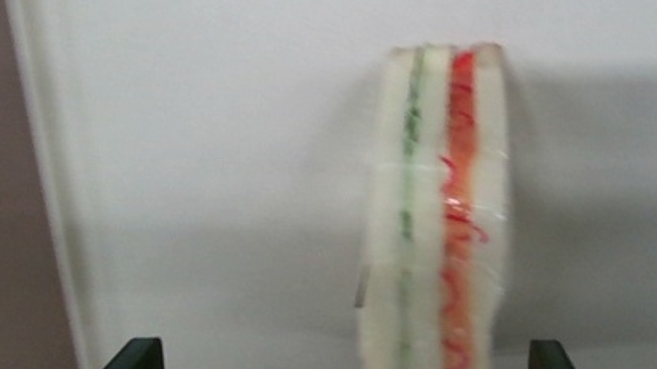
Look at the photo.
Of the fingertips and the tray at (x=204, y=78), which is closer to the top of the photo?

the tray at (x=204, y=78)

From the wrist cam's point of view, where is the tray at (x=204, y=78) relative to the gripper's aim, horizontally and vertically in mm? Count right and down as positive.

[-75, -64]

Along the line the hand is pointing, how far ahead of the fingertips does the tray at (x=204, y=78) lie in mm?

129

